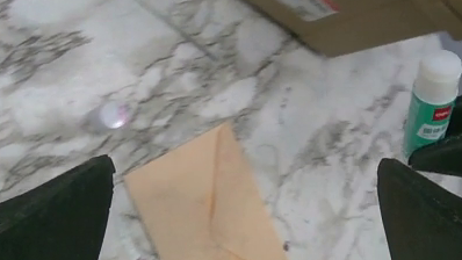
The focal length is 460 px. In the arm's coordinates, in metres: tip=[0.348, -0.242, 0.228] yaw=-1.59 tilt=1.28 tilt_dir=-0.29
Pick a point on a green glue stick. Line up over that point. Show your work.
Green glue stick: pixel (440, 70)
Going straight down, the gripper lands at: (43, 209)
Offset right in the image ≈ 0.075 m
Offset up in the image ≈ 0.045 m
Image right, in the arm's axes = (cos(yaw), sin(yaw)) = (cos(-1.59), sin(-1.59)) = (-0.019, -1.000)
Image up, in the arm's axes = (-sin(yaw), cos(yaw)) = (1.000, -0.019)
Move = offset right × image right + offset up × image up = 0.075 × (-0.019, -1.000) + 0.045 × (1.000, -0.019) = (0.044, -0.076) m
Target = tip + move = (0.348, -0.242) + (0.044, -0.076) = (0.392, -0.318) m
Distance to move = √(0.044² + (-0.076)²) = 0.088 m
Lined up to begin with (within 0.02 m)? 0.088 ≥ 0.02, so no
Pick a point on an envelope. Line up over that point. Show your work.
Envelope: pixel (195, 195)
Going straight down, the gripper lands at: (43, 209)
Offset right in the image ≈ 0.117 m
Offset up in the image ≈ 0.019 m
Image right, in the arm's axes = (cos(yaw), sin(yaw)) = (cos(-1.59), sin(-1.59)) = (-0.019, -1.000)
Image up, in the arm's axes = (-sin(yaw), cos(yaw)) = (1.000, -0.019)
Move = offset right × image right + offset up × image up = 0.117 × (-0.019, -1.000) + 0.019 × (1.000, -0.019) = (0.017, -0.117) m
Target = tip + move = (0.348, -0.242) + (0.017, -0.117) = (0.365, -0.359) m
Distance to move = √(0.017² + (-0.117)²) = 0.118 m
Lined up to begin with (within 0.02 m)? 0.118 ≥ 0.02, so no
